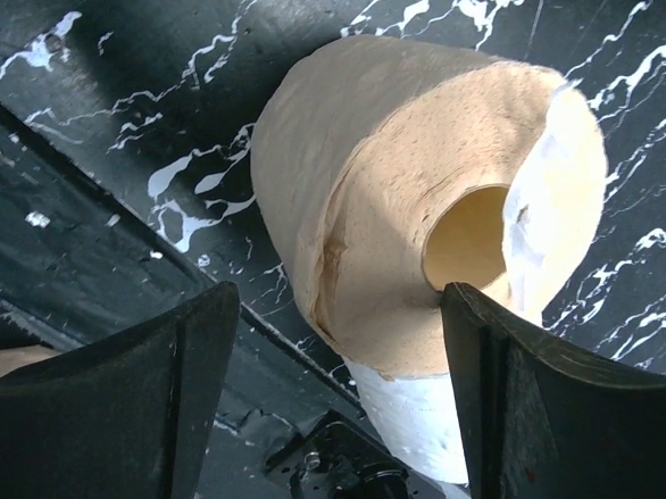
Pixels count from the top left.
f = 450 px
<question>Does reaching the black marble at (144, 65) mean moving the hand left or right?</question>
<answer>left</answer>
<question>Tell me the along-axis distance from the gripper's tips to the black marble at (144, 65). Give it in m. Round it.</question>
<answer>0.09</answer>
